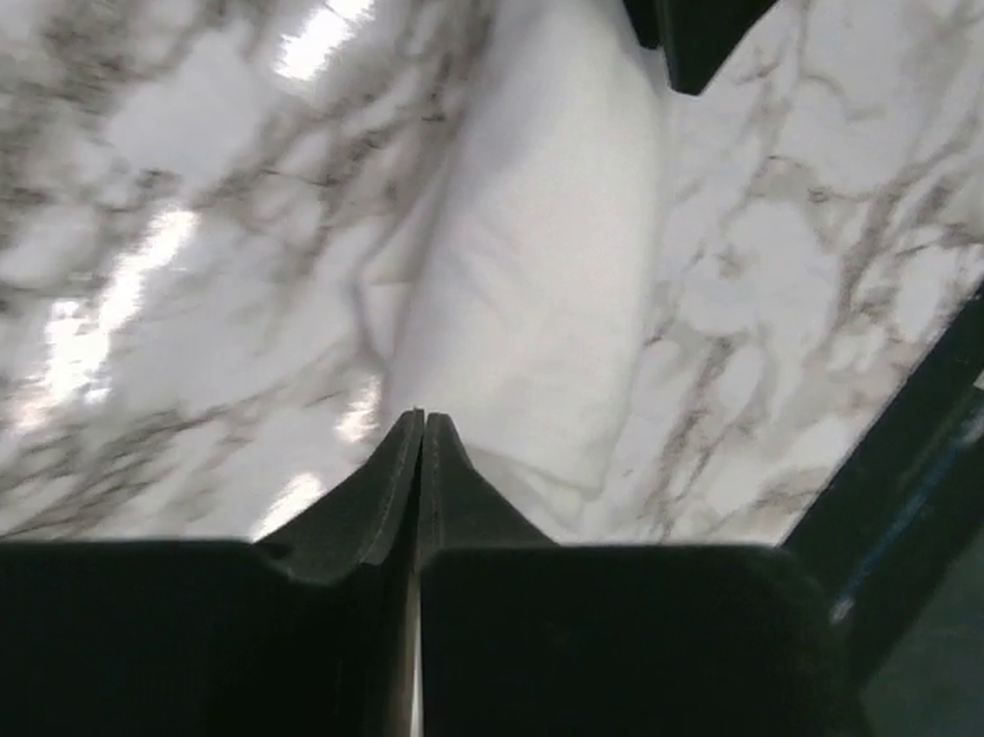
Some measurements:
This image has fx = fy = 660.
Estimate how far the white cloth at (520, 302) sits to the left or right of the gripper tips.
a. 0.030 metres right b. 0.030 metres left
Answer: a.
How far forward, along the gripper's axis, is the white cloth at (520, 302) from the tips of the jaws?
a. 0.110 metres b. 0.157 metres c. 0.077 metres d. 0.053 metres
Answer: c.
